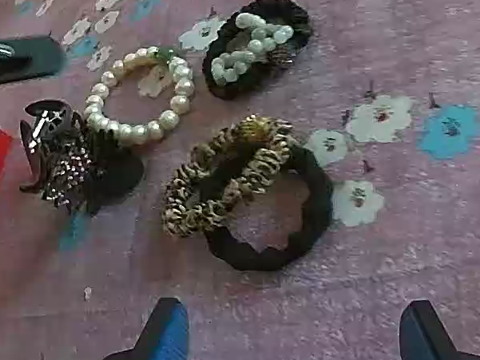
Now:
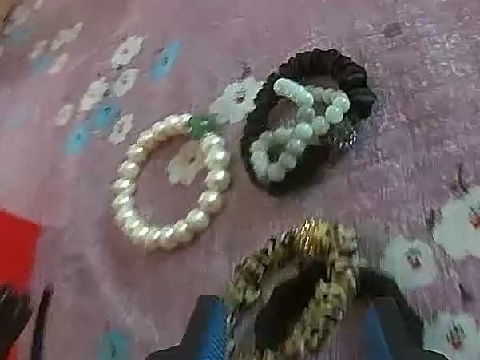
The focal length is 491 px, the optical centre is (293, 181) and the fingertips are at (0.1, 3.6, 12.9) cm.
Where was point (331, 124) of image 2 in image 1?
[277, 44]
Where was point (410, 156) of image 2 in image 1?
[335, 74]
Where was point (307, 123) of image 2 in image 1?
[259, 40]
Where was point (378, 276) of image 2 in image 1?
[303, 155]
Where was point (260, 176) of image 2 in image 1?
[217, 79]
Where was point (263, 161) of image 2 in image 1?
[221, 68]
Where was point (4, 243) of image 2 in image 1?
out of view
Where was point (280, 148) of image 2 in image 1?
[235, 60]
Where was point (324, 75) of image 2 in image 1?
[276, 16]
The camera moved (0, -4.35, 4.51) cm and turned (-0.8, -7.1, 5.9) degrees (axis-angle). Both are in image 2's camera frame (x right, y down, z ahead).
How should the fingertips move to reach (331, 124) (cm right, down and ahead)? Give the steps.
In image 1: (277, 44)
Lens distortion: small
Without the rotation = (277, 44) rotated by (0.8, 7.1, -5.9) degrees = (323, 36)
Disparity in y = 36 - 124 = -88 px
Pixels from centre = 36 - 181 = -145 px
Depth = (focal length * move down - pixels from centre * move ahead) / disparity = (491 * (-4.35) - (-145) * 4.51) / (-88) = (-2135.85 - (-653.95)) / (-88) = -1481.9 / (-88) = 16.8 cm
Right of the camera = (x - centre x) * depth / focal length = (331 - 293) * 16.8 / 491 = 1.3 cm
Down from the camera = (y - centre y) * depth / focal length = (124 - 181) * 16.8 / 491 = -2.0 cm
Offset = (right, down, depth) - fingertips = (1.3, -2.0, 16.8) - (0.1, 3.6, 12.9) = (1.2, -5.6, 3.9) cm
Between the fingers? no
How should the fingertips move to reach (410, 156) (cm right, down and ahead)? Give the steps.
In image 1: (335, 74)
Lens distortion: small
Without the rotation = (335, 74) rotated by (0.8, 7.1, -5.9) degrees = (385, 58)
Disparity in y = 58 - 156 = -98 px
Pixels from centre = 58 - 181 = -123 px
Depth = (focal length * move down - pixels from centre * move ahead) / disparity = (491 * (-4.35) - (-123) * 4.51) / (-98) = (-2135.85 - (-554.73)) / (-98) = -1581.12 / (-98) = 16.1 cm
Right of the camera = (x - centre x) * depth / focal length = (410 - 293) * 16.1 / 491 = 3.8 cm
Down from the camera = (y - centre y) * depth / focal length = (156 - 181) * 16.1 / 491 = -0.8 cm
Offset = (right, down, depth) - fingertips = (3.8, -0.8, 16.1) - (0.1, 3.6, 12.9) = (3.7, -4.4, 3.2) cm
Between the fingers? no
